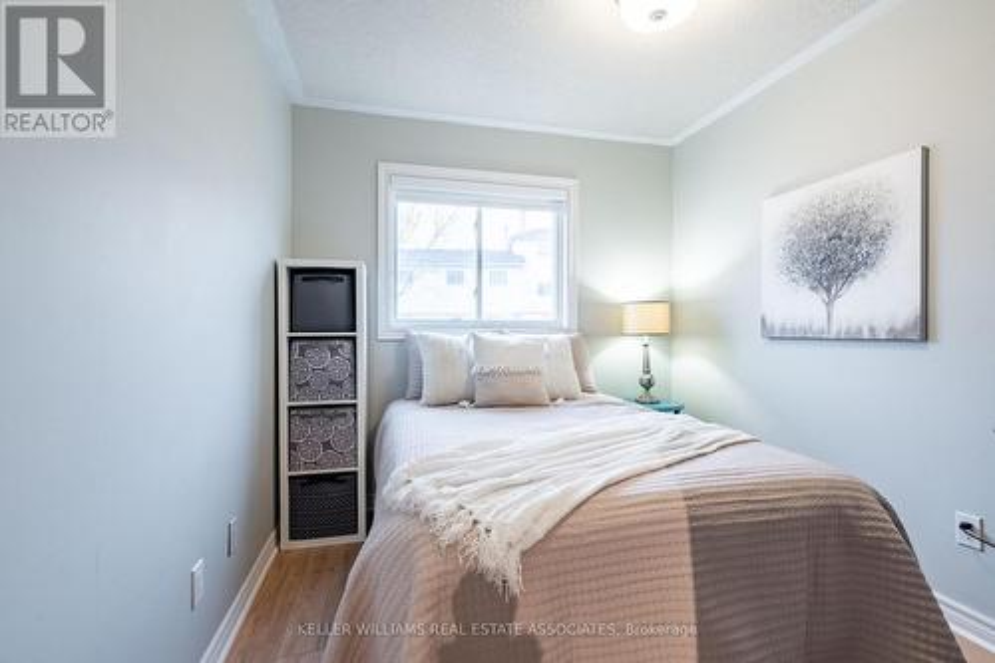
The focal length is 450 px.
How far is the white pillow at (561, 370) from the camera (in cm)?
269.9
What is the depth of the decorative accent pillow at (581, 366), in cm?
292.0
